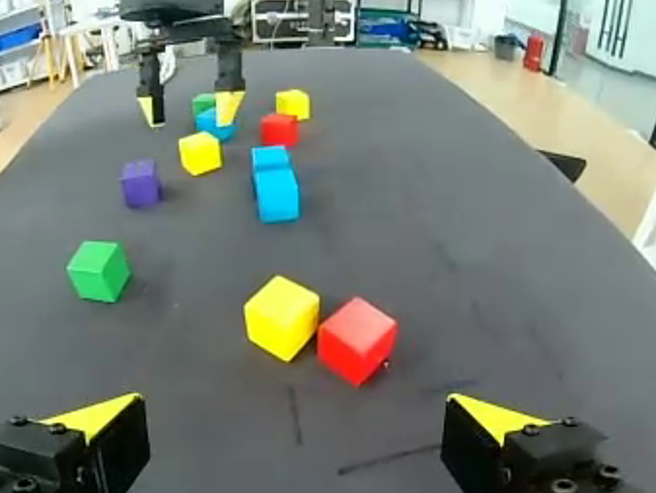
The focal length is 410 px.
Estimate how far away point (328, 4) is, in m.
2.438
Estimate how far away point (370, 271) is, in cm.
28.5
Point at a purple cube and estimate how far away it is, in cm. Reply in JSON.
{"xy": [139, 182], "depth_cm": 33.0}
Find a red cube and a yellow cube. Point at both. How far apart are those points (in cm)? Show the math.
Red cube: at (361, 334), depth ≈ 20.5 cm
Yellow cube: at (283, 314), depth ≈ 21.5 cm
Difference in the image plane ≈ 4.1 cm
Depth difference = 21.5 - 20.5 = 1.0 cm
Straight-line distance = √(difference in the image plane² + depth difference²) = √(4.1² + 1.0²) = 4.2 cm
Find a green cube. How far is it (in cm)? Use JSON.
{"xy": [100, 271], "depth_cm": 23.9}
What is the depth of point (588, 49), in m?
3.200
